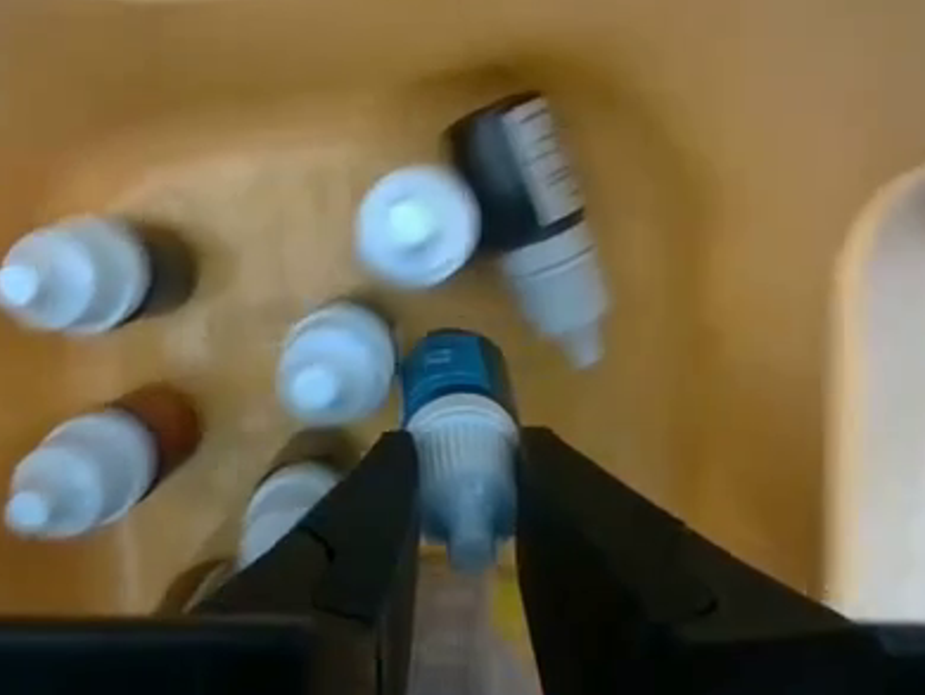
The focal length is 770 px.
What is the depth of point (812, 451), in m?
0.103
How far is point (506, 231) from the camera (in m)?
0.128
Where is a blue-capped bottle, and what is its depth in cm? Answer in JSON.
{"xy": [461, 406], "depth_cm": 10.4}
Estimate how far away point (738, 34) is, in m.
0.093
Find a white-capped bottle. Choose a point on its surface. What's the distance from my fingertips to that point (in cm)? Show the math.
Where the fingertips would meet: pixel (467, 469), depth ≈ 11.0 cm
White-capped bottle: pixel (333, 385), depth ≈ 11.1 cm
Ahead = object depth - fingertip depth = 11.1 - 11.0 = 0.1 cm
Right of the fingertips ≈ -1.9 cm
Down from the fingertips ≈ -1.2 cm
Straight-line distance = sqrt(ahead^2 + right^2 + down^2) = sqrt(0.1^2 + (-1.9)^2 + (-1.2)^2) = 2.2 cm
